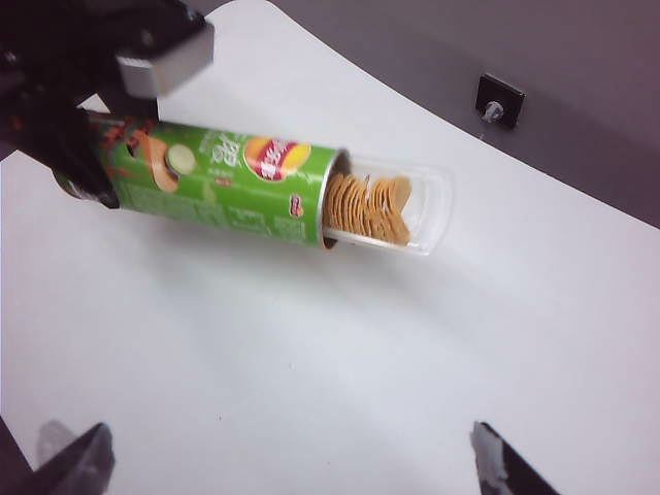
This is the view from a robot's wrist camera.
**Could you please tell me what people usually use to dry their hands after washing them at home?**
A towel

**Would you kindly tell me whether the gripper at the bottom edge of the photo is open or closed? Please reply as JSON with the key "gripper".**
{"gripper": "open"}

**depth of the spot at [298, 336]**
365 mm

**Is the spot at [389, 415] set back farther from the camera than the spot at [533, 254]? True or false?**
False

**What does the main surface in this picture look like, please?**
A smooth, plain white tabletop

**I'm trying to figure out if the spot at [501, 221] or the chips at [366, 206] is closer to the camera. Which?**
The chips at [366, 206]

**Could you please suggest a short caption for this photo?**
Crisps sliding from a green tube

